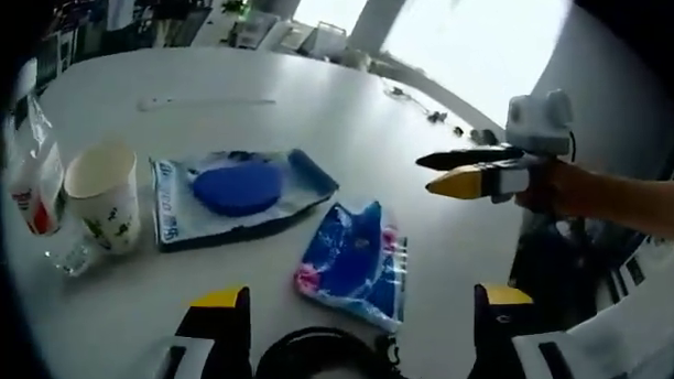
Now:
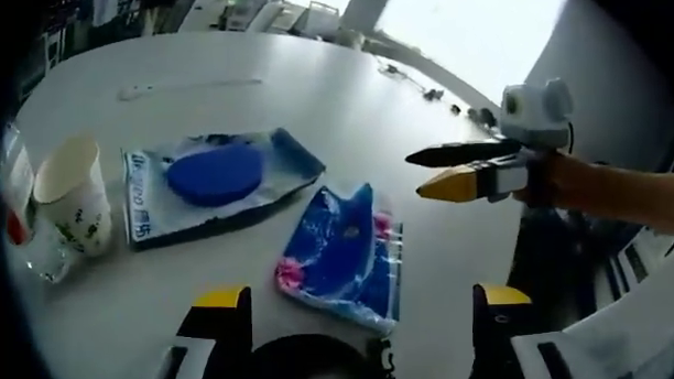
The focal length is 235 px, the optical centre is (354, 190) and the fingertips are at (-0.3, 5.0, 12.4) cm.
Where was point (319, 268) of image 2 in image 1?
[333, 273]
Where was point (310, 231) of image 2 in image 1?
[324, 242]
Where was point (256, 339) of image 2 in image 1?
[259, 338]
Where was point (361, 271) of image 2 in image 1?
[371, 276]
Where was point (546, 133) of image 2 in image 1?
[548, 141]
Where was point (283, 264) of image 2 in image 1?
[302, 270]
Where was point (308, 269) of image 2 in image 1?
[324, 274]
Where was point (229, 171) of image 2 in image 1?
[251, 185]
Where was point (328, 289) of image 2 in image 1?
[341, 291]
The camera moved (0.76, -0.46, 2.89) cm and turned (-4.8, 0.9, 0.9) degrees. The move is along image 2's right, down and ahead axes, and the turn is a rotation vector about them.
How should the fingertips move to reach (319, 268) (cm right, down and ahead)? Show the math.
In image 1: (333, 273)
Lens distortion: small
Without the rotation = (333, 273) rotated by (4.8, -0.9, -0.9) degrees = (331, 252)
Parallax in y = 252 − 268 = -16 px
Pixels from centre = 252 − 190 = 62 px
Depth = (focal length × move down − pixels from centre × move ahead) / parallax = (235 × (-0.46) − 62 × 2.89) / (-16) = (-108.1 − 179.18) / (-16) = -287.28 / (-16) = 18.0 cm
Right of the camera ≈ -2.8 cm
Down from the camera ≈ 6.2 cm
Offset = (right, down, depth) − fingertips = (-2.8, 6.2, 18.0) − (-0.3, 5.0, 12.4) = (-2.5, 1.2, 5.6) cm
If I closed now, would that point be between the fingertips? no
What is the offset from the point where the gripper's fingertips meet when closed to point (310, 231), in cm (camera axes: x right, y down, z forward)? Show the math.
In image 1: (324, 242)
Lens distortion: too large to triangulate
Depth by eye ≈ 21.2 cm
Right of the camera ≈ -4.2 cm
Down from the camera ≈ 3.8 cm
Offset = (right, down, depth) − fingertips = (-4.2, 3.8, 21.2) − (-0.3, 5.0, 12.4) = (-3.9, -1.2, 8.8) cm
If I closed now, would that point be between the fingertips? no
